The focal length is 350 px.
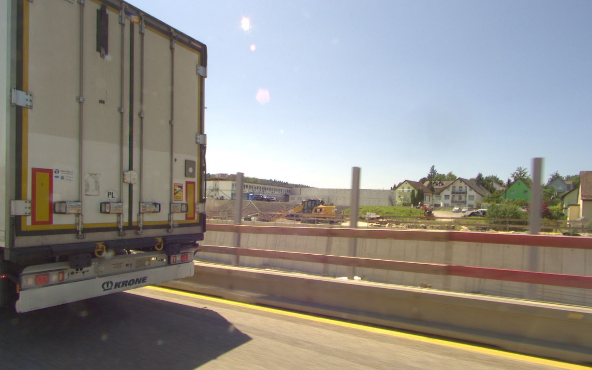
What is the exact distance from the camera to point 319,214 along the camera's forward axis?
40376 mm

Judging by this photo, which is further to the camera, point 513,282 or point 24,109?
point 513,282

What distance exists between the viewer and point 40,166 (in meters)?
3.15

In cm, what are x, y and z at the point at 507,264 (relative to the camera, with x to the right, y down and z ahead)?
(1636, 595, 2750)

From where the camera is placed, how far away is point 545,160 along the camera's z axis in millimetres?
9262

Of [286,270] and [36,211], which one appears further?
[286,270]

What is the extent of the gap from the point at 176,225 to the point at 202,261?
34.7 inches

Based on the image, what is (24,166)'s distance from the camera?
3.17m

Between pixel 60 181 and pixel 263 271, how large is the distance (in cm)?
3456

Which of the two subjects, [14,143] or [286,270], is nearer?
[14,143]

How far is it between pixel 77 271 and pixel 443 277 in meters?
29.5

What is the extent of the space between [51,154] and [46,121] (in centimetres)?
31

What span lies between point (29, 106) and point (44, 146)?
0.34 meters

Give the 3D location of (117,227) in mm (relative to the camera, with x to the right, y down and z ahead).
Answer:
(-1958, 447, 3752)

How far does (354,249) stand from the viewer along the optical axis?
11.7 meters

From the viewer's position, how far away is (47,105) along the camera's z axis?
10.5 feet

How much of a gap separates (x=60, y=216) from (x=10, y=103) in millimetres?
1170

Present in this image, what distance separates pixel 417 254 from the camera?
30.9m

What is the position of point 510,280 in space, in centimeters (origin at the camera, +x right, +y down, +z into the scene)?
(1640, 707, 2710)

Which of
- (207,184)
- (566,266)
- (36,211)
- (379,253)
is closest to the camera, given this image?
(36,211)

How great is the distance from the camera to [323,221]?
40099mm

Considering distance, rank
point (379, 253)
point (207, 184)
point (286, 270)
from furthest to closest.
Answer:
point (286, 270), point (379, 253), point (207, 184)

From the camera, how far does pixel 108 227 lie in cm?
367
